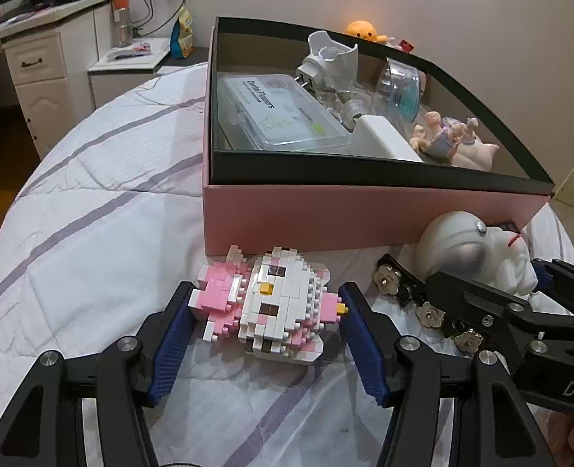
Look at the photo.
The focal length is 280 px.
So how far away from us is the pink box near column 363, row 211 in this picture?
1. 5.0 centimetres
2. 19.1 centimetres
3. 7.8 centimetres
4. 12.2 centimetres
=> 4
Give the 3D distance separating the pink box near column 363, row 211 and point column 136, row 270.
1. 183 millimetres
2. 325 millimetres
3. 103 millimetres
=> 3
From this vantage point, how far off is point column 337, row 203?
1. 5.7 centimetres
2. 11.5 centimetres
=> 2
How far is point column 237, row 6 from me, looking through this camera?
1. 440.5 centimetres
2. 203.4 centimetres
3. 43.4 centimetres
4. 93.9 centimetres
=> 4
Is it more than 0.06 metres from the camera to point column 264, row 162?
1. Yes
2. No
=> 1
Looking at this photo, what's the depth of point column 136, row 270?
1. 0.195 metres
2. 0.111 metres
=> 2
